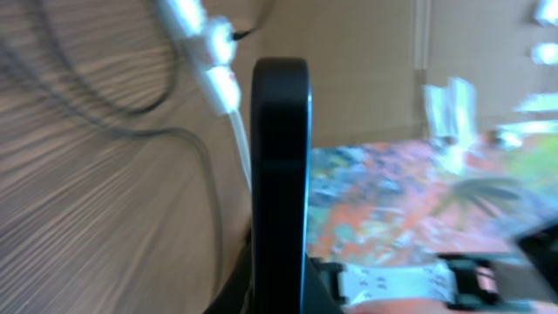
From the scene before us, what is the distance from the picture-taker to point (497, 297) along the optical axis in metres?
0.435

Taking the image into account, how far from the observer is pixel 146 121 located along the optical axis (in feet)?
0.973

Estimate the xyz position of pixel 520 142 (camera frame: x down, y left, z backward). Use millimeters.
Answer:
(-46, -735, -856)

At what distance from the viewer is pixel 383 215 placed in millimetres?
1078

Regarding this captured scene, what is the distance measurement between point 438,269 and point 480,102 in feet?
1.937

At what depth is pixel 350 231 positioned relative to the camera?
114.0 cm

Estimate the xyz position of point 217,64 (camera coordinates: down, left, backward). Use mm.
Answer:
(-127, 85, -388)

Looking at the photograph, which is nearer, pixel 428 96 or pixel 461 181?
pixel 428 96

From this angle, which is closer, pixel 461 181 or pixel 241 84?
pixel 241 84

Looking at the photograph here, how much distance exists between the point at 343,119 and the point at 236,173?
486mm

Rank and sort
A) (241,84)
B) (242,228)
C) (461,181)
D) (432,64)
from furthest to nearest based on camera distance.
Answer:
(461,181)
(432,64)
(241,84)
(242,228)

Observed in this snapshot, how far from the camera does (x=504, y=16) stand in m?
0.703

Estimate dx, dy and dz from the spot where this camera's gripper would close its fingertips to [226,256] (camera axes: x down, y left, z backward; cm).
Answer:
(12.5, 8.5, -35.7)

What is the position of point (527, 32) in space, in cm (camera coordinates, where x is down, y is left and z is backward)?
(-31.8, -63.1, -71.3)

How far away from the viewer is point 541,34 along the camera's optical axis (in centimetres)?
71.1

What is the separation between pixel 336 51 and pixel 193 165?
590 millimetres

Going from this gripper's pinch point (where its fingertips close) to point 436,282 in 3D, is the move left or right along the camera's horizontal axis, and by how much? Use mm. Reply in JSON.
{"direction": "right", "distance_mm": 250}

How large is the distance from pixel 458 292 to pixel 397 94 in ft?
1.846

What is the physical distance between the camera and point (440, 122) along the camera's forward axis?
2.804 feet

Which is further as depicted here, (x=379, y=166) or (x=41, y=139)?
(x=379, y=166)

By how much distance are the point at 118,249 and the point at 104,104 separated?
0.126m

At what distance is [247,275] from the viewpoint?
6.9 centimetres

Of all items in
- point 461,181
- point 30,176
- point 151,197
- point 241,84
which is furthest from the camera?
point 461,181

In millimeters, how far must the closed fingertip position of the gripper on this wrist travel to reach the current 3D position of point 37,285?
182

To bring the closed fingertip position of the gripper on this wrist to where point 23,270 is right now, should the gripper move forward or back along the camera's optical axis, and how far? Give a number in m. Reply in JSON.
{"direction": "forward", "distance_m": 0.078}

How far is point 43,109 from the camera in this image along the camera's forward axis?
193mm

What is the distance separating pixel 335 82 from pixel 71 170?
0.747 m
